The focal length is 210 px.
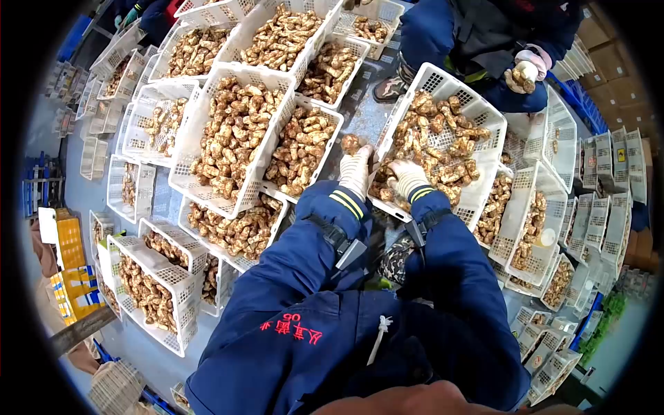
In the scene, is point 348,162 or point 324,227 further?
point 348,162

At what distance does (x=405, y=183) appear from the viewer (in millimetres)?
539

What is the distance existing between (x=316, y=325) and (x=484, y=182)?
616 mm

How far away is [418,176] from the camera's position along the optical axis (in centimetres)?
54.4

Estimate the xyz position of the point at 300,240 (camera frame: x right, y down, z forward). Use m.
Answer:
(-0.073, 0.061, 0.352)

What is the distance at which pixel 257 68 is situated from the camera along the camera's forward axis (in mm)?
553

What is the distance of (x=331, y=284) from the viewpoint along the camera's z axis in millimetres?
451

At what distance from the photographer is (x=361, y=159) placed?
0.42m

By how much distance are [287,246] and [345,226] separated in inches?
4.35

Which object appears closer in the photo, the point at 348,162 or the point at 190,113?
the point at 348,162

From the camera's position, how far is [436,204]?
0.44 meters

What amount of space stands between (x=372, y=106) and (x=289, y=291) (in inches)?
33.48

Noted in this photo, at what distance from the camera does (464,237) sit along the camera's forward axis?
1.159 feet

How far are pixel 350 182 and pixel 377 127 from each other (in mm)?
580

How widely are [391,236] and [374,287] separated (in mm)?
236

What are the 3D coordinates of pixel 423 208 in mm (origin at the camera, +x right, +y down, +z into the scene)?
(182, 7, 458)

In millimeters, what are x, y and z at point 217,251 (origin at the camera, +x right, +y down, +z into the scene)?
(-527, 197, 761)

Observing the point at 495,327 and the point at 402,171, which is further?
the point at 402,171

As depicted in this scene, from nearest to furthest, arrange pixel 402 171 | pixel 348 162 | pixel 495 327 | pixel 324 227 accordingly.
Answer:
pixel 495 327, pixel 324 227, pixel 348 162, pixel 402 171

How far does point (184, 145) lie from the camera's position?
0.60m

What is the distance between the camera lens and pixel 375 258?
0.91 meters

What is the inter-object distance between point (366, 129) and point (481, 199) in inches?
22.27

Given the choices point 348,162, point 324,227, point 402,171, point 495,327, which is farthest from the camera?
point 402,171
